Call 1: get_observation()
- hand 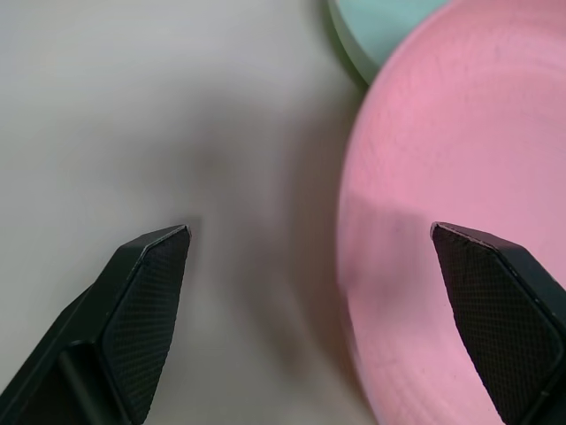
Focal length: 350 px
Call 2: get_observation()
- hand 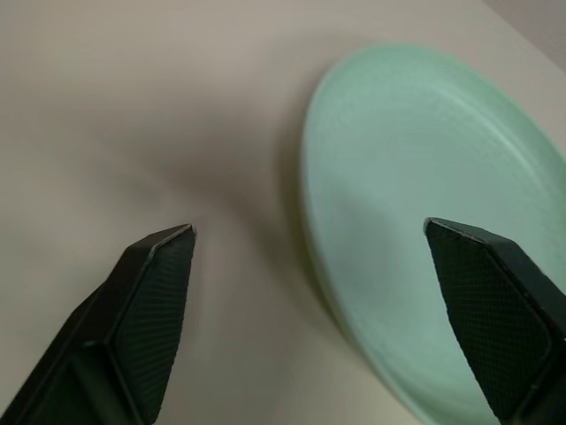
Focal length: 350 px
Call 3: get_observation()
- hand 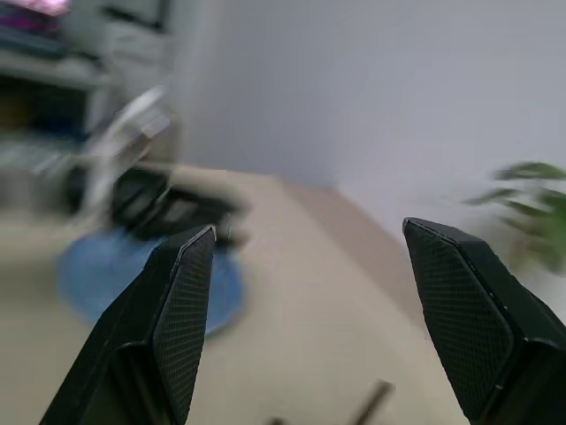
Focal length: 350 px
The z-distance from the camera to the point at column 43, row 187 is 10.7 in.
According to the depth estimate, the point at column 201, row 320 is 3.5 in from the camera.
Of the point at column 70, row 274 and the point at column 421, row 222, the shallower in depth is the point at column 421, row 222.
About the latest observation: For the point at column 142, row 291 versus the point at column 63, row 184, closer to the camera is the point at column 142, row 291.
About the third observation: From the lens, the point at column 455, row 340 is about 2.9 in away.
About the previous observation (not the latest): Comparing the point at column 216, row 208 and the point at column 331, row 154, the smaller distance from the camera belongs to the point at column 216, row 208.
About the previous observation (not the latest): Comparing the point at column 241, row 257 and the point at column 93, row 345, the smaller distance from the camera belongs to the point at column 93, row 345.
